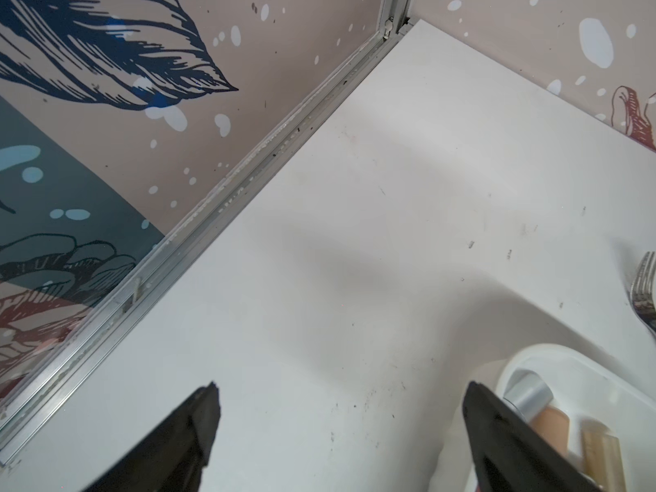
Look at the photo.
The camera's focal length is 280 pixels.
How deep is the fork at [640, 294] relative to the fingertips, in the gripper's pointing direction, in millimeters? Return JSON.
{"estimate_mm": 157}
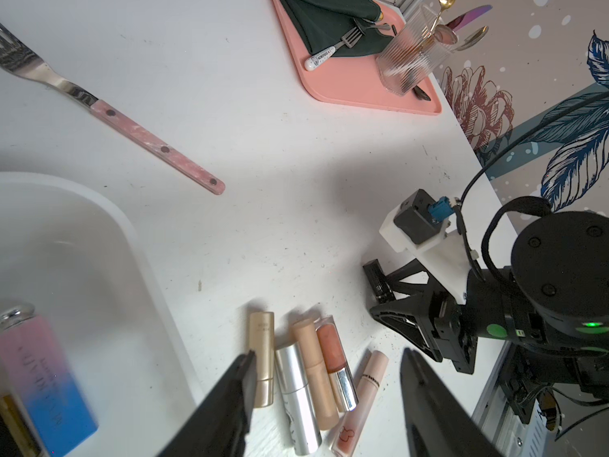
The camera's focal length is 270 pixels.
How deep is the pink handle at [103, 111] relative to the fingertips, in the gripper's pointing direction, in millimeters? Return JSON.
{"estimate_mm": 167}
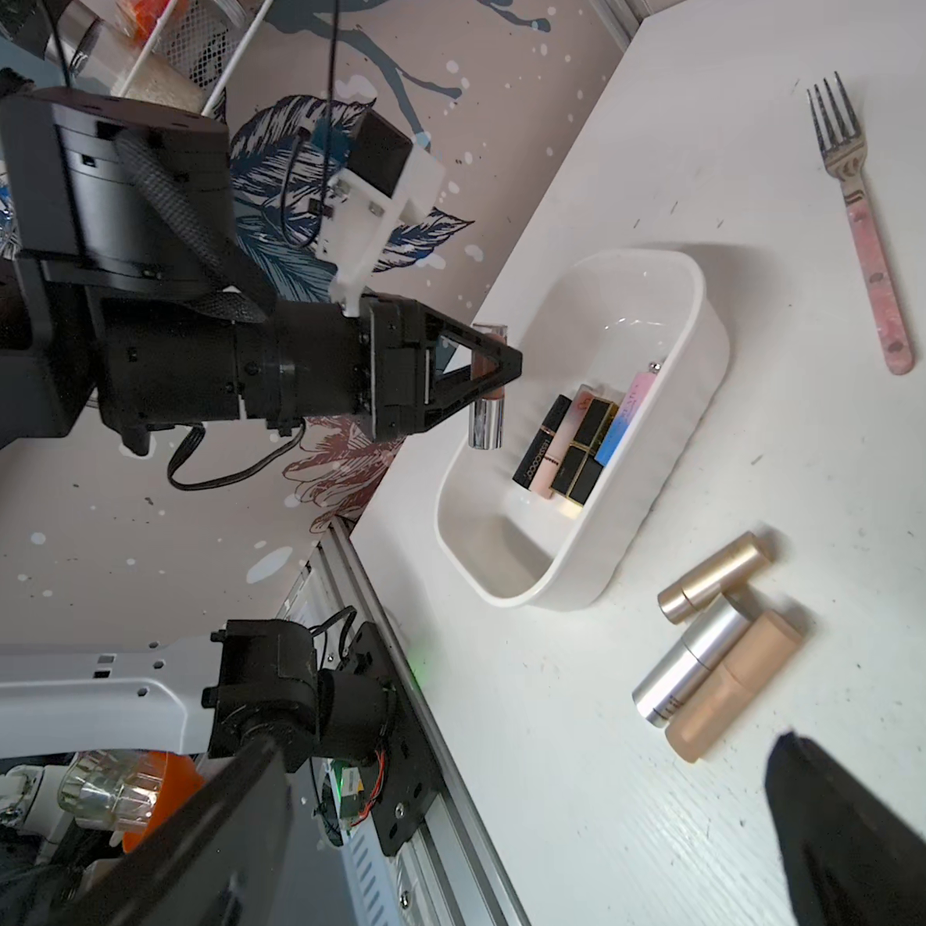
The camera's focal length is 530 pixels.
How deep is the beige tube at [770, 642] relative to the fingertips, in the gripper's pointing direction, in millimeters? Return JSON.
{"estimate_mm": 130}
